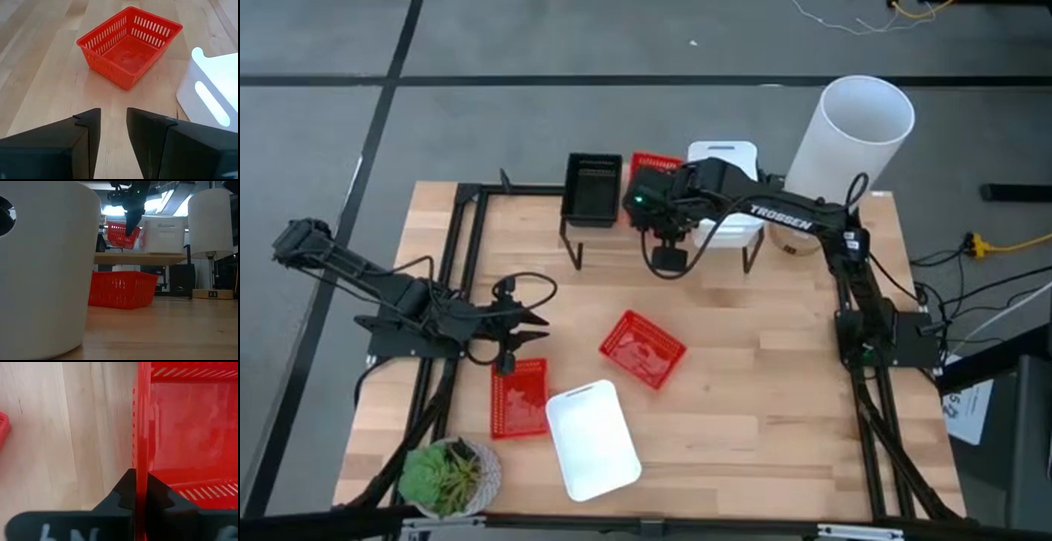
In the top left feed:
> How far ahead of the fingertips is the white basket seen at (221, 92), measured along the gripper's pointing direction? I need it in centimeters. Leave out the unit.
6.4
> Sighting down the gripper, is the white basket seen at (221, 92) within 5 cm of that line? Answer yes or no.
no
